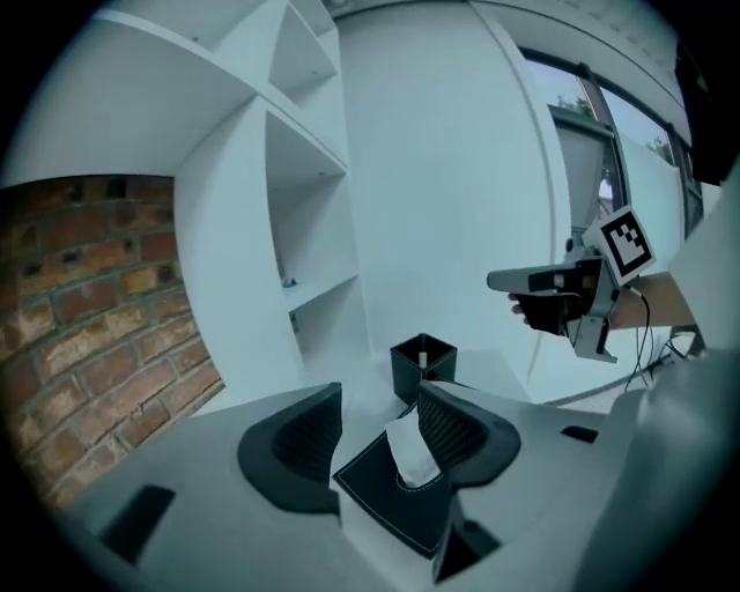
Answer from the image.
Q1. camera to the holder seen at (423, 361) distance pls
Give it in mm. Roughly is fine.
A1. 309mm

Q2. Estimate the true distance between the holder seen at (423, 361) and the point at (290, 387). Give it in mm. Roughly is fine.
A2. 229mm

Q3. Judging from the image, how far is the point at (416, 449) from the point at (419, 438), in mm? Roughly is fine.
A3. 11mm

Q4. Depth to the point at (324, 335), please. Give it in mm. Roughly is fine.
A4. 487mm

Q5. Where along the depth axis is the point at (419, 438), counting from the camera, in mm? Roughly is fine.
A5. 143mm

